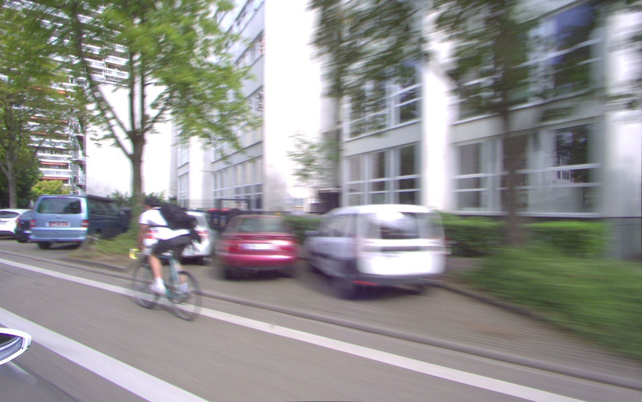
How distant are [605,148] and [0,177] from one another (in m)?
45.3

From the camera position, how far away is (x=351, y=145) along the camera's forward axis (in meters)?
17.5

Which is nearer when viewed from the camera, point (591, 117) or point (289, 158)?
point (591, 117)

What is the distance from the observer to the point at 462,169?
47.7 ft

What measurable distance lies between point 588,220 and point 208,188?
24046 mm

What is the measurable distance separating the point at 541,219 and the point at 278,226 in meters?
9.11

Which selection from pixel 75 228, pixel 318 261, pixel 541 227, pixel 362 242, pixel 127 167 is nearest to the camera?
pixel 362 242

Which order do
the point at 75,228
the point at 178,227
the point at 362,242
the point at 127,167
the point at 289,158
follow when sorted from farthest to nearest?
the point at 127,167
the point at 289,158
the point at 75,228
the point at 362,242
the point at 178,227

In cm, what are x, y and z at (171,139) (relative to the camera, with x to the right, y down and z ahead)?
(-1449, -625, 3172)

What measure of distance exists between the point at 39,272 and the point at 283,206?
1140 cm

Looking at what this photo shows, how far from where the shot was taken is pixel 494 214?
501 inches

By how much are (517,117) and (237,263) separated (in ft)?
20.2

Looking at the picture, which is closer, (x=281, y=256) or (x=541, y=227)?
(x=281, y=256)

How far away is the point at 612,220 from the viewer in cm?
969

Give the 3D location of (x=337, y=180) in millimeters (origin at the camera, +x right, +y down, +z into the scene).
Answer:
(998, -1585, 19951)

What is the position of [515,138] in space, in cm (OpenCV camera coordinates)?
(377, -127, 638)

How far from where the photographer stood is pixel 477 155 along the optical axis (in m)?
15.3

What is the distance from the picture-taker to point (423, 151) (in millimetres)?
13497

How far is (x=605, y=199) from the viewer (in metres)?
9.83

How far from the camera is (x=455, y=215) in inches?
552

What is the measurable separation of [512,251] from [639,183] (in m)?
8.47

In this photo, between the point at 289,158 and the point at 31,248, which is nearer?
the point at 31,248

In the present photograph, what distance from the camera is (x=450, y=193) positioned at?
14.2 meters
